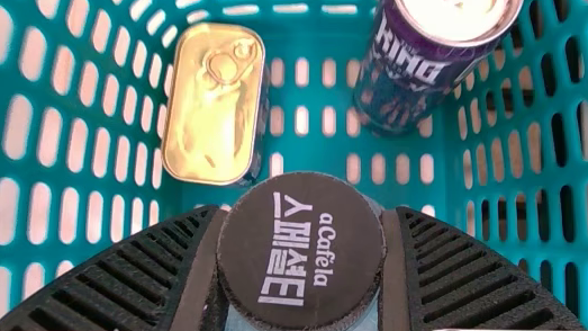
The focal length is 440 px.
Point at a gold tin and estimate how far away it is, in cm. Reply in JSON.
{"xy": [216, 123], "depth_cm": 27.2}
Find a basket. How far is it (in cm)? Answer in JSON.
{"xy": [555, 154], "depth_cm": 20.6}
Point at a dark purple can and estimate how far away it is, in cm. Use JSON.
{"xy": [445, 10], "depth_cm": 17.9}
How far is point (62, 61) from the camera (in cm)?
20.2
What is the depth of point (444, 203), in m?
0.319
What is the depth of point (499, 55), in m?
0.248
